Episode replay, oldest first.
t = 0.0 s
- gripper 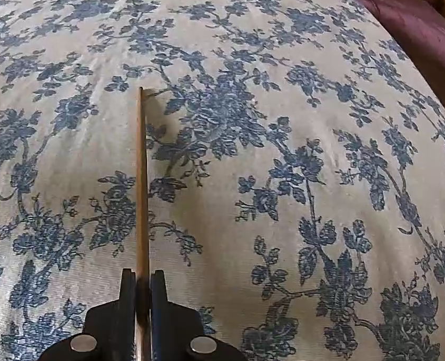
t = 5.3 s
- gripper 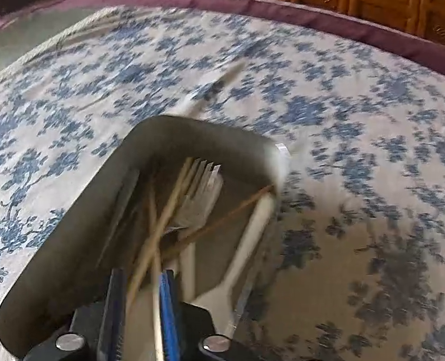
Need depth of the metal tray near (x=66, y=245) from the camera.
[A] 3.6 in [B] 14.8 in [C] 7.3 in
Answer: C
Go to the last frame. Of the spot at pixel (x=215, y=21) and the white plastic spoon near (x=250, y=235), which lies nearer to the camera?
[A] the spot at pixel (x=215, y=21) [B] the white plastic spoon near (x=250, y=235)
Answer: B
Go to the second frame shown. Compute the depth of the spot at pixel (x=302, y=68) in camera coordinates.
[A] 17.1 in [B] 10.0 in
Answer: A
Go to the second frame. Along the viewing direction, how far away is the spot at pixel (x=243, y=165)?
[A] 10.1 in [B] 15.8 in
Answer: A
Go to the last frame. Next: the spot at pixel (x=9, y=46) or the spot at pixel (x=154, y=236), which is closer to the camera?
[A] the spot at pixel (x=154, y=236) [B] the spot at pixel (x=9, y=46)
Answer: A
